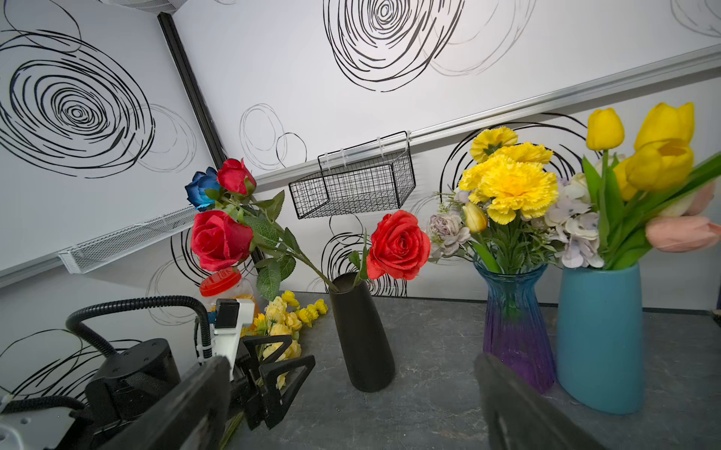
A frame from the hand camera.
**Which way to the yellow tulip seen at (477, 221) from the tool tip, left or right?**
The yellow tulip seen at (477, 221) lies to the gripper's right.

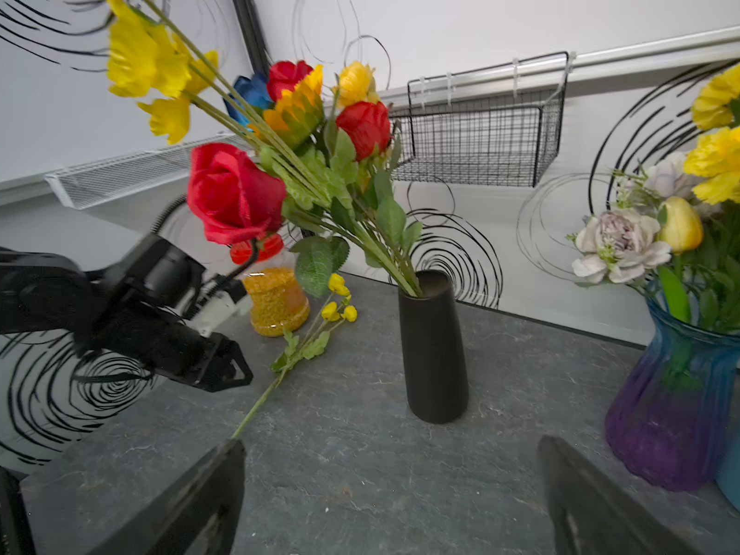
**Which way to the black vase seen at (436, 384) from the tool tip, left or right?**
The black vase seen at (436, 384) lies to the gripper's right.

